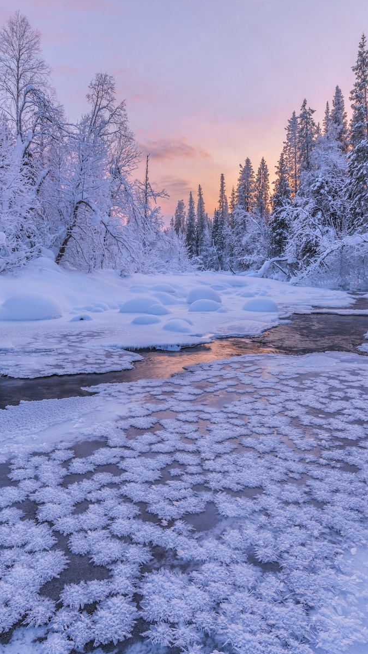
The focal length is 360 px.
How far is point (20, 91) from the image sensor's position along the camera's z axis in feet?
49.3

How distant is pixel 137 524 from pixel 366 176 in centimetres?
2340

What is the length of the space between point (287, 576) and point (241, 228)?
142ft

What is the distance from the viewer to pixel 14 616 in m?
1.46

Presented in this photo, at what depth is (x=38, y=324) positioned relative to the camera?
849 cm

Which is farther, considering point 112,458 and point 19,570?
point 112,458

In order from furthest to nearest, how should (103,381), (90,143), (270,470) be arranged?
(90,143), (103,381), (270,470)

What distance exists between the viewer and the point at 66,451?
112 inches

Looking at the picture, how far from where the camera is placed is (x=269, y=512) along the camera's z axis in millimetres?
2124

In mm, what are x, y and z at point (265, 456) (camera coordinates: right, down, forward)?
(627, 1000, 2806)

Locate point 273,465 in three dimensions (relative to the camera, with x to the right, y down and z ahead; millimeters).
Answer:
(658, 1017, 2673)

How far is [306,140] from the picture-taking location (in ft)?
120

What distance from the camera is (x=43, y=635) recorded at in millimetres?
1382

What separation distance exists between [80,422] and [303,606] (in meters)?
2.43

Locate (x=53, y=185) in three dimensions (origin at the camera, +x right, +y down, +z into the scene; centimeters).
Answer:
(-507, -550, 1410)

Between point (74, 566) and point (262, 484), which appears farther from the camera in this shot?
point (262, 484)

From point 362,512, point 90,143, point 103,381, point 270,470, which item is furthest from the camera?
point 90,143

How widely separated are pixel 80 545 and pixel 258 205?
163 feet

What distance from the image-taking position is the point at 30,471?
2.55 metres

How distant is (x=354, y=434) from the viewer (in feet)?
10.5

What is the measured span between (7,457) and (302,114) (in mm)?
43913

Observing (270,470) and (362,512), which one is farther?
(270,470)

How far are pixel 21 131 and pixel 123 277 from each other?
7.17 meters
